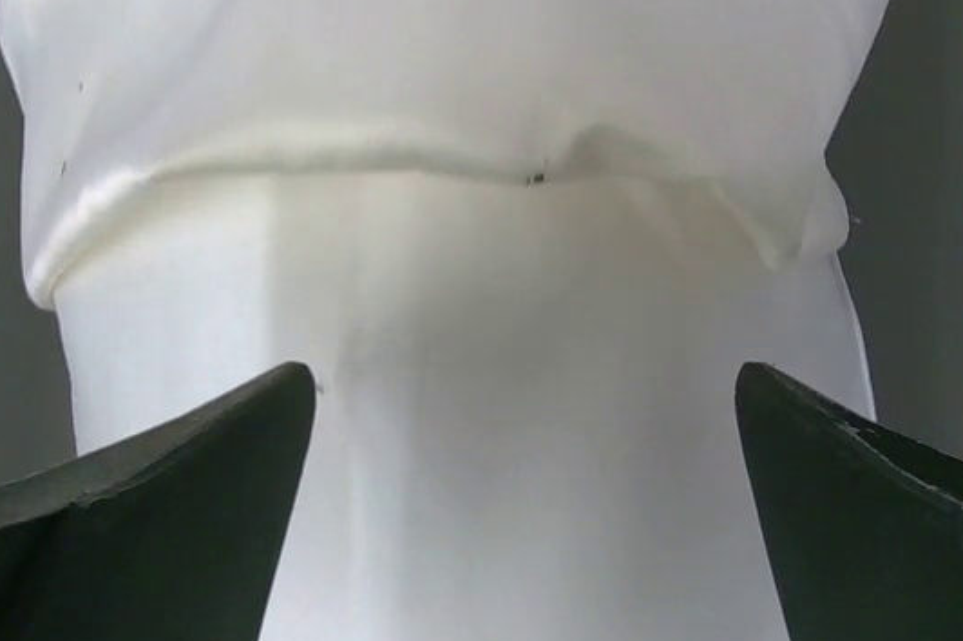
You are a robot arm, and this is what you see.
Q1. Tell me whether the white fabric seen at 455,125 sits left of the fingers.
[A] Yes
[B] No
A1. A

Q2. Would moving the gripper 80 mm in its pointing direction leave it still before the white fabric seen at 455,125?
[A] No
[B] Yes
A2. A

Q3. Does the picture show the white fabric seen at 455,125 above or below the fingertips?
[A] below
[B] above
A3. B

